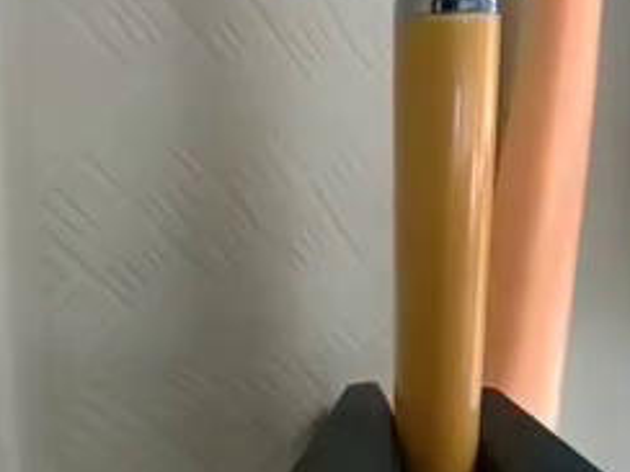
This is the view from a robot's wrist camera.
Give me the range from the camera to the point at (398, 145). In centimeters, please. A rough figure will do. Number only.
8
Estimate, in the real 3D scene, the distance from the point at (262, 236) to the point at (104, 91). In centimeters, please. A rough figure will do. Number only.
3
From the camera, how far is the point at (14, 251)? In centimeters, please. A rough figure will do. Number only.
8
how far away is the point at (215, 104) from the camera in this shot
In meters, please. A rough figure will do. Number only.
0.09
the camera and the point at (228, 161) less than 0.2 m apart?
yep
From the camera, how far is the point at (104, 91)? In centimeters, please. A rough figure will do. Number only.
8
